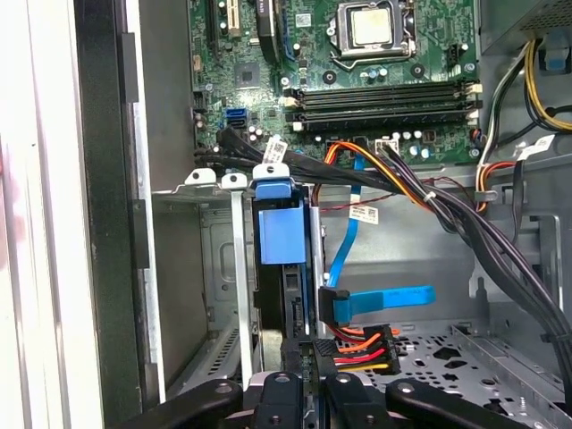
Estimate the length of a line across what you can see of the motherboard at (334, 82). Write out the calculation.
Real span ≈ 24.2 cm
Opposite edges: (192, 82), (477, 82)
Span in the image = 477 - 192 = 285 px
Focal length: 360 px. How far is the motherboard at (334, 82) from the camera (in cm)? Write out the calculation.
Distance = focal length × real span / span in the image = 360 × 24.2 / 285 = 30.6 cm
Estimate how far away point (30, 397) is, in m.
0.348
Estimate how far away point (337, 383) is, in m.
0.109
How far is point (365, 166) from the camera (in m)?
0.276
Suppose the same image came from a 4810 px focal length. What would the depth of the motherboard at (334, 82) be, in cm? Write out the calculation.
Distance = focal length × real span / span in the image = 4810 × 24.2 / 285 = 408.4 cm
